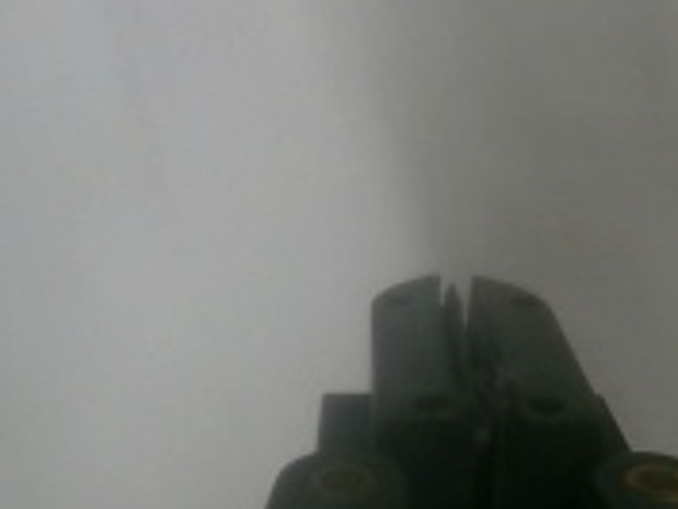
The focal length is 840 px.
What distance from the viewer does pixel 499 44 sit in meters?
0.206

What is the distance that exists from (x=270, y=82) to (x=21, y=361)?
0.295ft

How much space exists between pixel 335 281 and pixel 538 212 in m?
0.053

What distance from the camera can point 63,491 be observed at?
20.2 centimetres

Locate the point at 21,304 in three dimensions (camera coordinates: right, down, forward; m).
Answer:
(-0.076, 0.012, 0.202)

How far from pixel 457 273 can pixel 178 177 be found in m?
0.072

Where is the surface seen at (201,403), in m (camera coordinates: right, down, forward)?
(-0.033, 0.037, 0.203)

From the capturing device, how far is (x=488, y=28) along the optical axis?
0.206m

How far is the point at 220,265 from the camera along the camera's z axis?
203 millimetres

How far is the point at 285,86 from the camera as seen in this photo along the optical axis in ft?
0.670

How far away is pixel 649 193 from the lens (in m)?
0.206

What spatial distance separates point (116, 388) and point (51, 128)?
6.4 centimetres

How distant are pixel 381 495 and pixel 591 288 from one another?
0.148 m

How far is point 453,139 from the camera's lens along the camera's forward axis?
205 mm

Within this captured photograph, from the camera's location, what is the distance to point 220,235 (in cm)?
20.3

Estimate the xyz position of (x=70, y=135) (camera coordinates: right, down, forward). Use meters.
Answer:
(-0.064, -0.028, 0.203)

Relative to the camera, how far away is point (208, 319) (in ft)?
0.667
